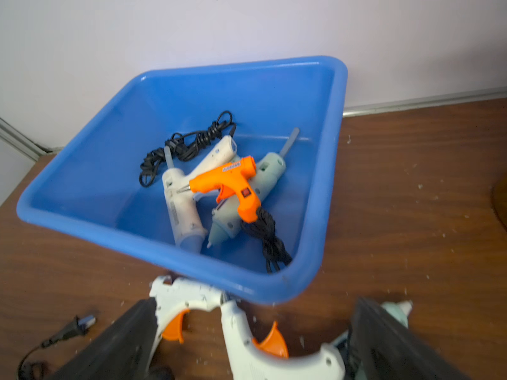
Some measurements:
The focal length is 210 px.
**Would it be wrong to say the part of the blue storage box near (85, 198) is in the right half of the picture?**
yes

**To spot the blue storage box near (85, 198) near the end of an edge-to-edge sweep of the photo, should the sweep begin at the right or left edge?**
right

